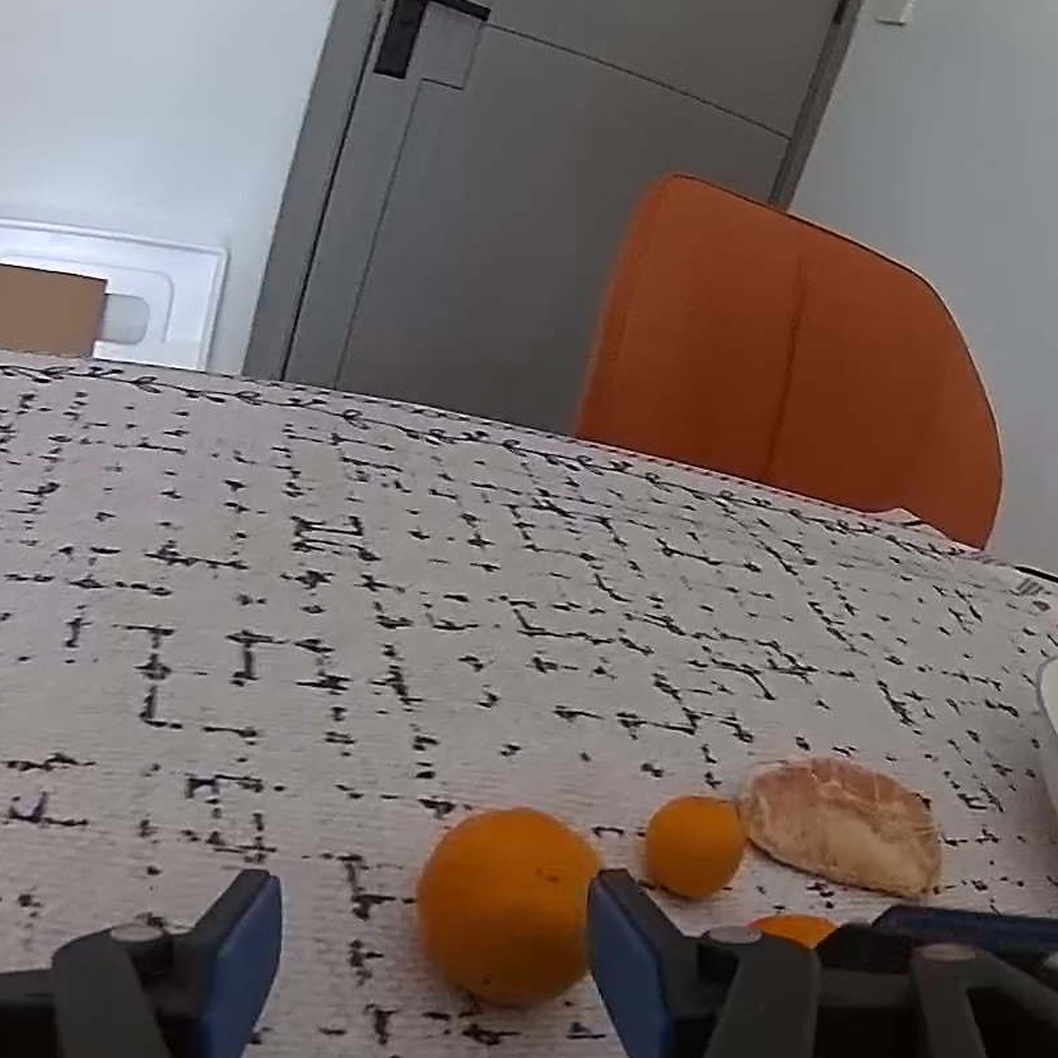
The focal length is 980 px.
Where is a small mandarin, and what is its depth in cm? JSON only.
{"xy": [694, 844], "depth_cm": 22.3}
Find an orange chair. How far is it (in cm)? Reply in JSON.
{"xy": [792, 361], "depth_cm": 80.1}
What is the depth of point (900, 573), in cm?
47.0
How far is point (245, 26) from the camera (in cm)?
128.0
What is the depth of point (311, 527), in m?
0.330
